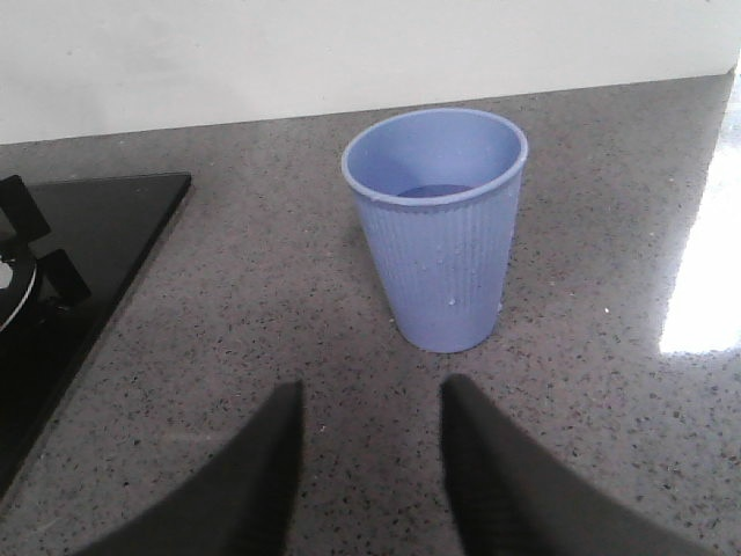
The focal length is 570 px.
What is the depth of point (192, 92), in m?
0.55
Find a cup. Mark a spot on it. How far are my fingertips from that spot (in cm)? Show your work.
Where the fingertips would meet: pixel (378, 420), depth ≈ 11.7 cm
Cup: pixel (433, 176), depth ≈ 30.3 cm
Forward = object depth - fingertip depth = 30.3 - 11.7 = 18.6 cm
Right of the fingertips ≈ 3.1 cm
Down from the fingertips ≈ -8.0 cm
Total distance = √(forward² + right² + down²) = √(18.6² + 3.1² + (-8.0)²) = 20.5 cm
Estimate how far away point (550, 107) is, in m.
0.49
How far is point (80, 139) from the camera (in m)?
0.58
